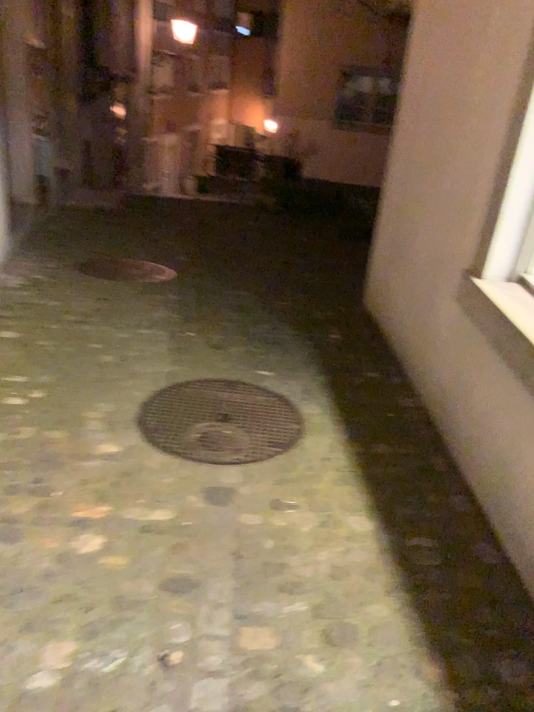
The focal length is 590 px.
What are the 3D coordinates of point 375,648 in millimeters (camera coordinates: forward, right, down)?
(1486, 276, 755)

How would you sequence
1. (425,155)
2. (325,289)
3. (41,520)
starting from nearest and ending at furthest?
(41,520)
(425,155)
(325,289)

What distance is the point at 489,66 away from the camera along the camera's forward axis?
2.08 metres

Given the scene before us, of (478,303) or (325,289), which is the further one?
(325,289)

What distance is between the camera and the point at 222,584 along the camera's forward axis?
1648 mm

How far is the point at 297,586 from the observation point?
1663 mm

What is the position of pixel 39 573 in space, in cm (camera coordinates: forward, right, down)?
(160, -62, 61)

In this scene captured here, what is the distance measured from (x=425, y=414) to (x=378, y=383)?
1.51ft

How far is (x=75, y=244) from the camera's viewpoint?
4941mm

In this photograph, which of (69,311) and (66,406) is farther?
(69,311)

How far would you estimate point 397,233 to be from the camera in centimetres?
308

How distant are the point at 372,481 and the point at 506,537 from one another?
0.53 m

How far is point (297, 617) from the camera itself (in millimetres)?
1558

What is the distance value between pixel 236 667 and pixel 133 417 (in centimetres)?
124

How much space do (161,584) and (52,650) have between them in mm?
324

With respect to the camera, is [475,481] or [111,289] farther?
[111,289]

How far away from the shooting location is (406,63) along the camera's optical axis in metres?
3.17

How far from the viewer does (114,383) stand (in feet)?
8.82

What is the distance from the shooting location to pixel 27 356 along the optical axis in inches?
112

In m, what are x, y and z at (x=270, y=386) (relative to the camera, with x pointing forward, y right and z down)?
(2.85, 0.02, 0.19)

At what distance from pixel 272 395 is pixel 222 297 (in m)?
1.46

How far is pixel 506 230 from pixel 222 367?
156cm

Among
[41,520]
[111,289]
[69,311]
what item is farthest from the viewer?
[111,289]
